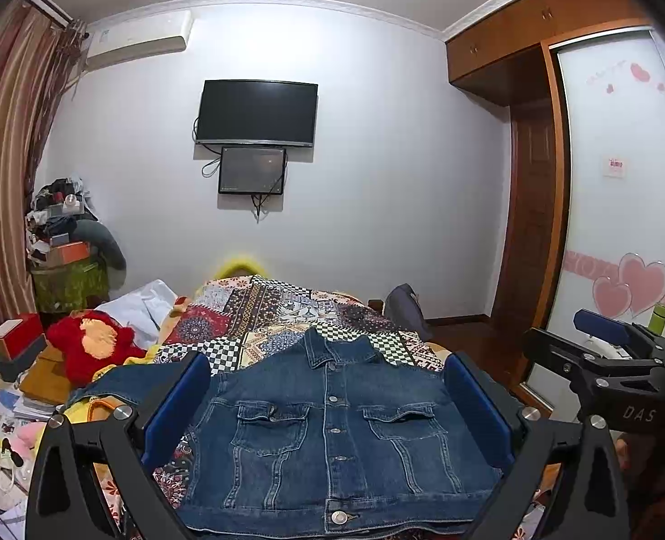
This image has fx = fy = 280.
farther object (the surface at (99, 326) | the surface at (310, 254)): the surface at (310, 254)
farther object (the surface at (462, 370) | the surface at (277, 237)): the surface at (277, 237)
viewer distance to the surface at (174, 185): 1.54 m
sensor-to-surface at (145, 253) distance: 1.59 m
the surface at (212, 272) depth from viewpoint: 1.74 m
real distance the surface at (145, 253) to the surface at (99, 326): 1.19 m
